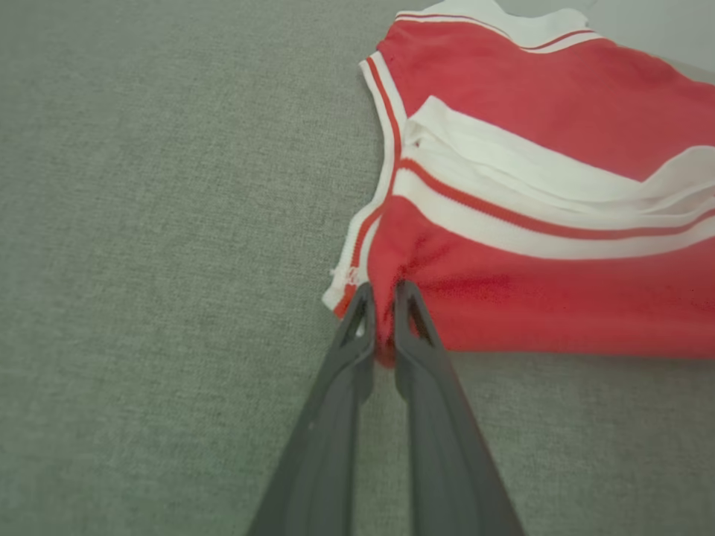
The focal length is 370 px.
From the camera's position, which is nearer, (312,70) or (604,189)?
(604,189)

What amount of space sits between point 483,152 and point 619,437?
12.8cm

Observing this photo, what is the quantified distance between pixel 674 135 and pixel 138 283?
0.29 m

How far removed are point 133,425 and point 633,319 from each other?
0.18 metres

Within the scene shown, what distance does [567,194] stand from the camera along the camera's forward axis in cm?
15.7

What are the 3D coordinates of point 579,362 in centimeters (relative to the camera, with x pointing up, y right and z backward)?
(-3.7, 8.6, -13.3)

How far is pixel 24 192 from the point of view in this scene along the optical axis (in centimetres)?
14.3

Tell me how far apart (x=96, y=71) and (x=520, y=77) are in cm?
23.3

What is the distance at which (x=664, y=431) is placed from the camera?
0.400ft

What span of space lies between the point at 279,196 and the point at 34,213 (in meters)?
0.09

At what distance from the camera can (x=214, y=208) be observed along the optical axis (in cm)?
14.8

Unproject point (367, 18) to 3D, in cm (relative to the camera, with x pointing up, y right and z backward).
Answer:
(17.2, 0.7, -25.1)

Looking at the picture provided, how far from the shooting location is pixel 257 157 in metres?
0.16

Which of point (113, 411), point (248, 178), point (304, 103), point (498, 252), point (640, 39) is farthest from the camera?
point (640, 39)

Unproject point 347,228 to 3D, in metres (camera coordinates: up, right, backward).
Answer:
(0.016, -0.004, -0.150)

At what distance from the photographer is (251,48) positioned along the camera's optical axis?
0.21 metres

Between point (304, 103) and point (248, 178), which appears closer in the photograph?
point (248, 178)

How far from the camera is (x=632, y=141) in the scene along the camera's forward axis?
0.648 feet

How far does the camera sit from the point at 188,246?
0.14 m

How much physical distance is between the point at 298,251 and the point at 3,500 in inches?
4.49

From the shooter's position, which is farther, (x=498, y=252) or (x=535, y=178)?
(x=535, y=178)

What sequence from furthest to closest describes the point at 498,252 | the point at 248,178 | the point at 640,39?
the point at 640,39, the point at 248,178, the point at 498,252

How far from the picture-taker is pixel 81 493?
10.0cm
